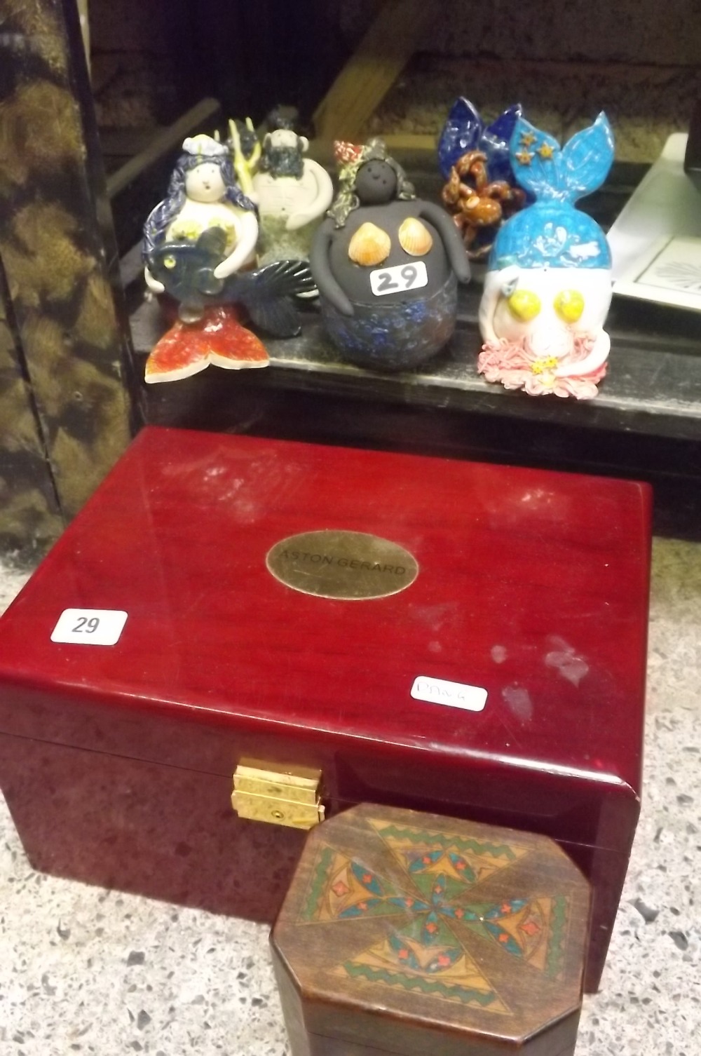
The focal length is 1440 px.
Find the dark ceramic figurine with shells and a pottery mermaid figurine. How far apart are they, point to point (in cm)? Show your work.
Dark ceramic figurine with shells: at (385, 264), depth: about 79.5 cm
Pottery mermaid figurine: at (550, 271), depth: about 82.0 cm
Difference in the image plane: about 9.5 cm
Depth difference = 82.0 - 79.5 = 2.5 cm
Straight-line distance = sqrt(difference in the image plane^2 + depth difference^2) = sqrt(9.5^2 + 2.5^2) = 9.8 cm
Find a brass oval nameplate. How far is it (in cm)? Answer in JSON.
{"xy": [342, 565], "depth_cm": 74.3}
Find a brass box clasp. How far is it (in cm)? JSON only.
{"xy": [277, 794], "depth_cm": 68.4}
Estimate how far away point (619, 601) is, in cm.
71.9
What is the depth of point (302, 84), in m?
1.121
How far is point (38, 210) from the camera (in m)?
0.818
